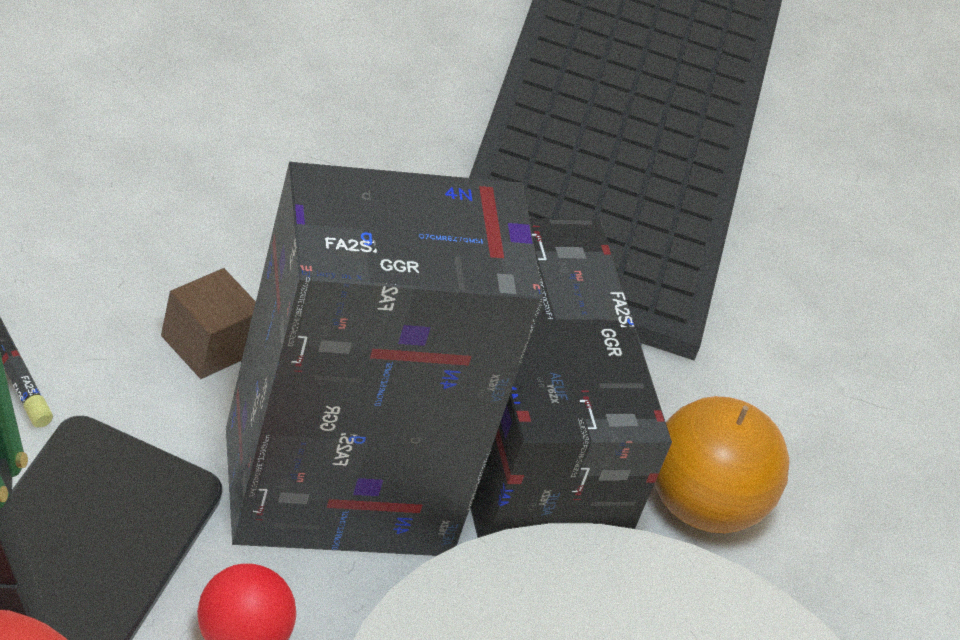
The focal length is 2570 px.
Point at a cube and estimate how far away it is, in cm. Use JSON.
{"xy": [208, 322], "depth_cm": 112.8}
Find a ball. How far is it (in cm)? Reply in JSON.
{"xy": [246, 605], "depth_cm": 101.7}
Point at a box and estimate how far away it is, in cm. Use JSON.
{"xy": [378, 359], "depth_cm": 100.9}
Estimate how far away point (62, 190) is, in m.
1.207
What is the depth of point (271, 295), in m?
1.032
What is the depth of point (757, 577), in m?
1.108
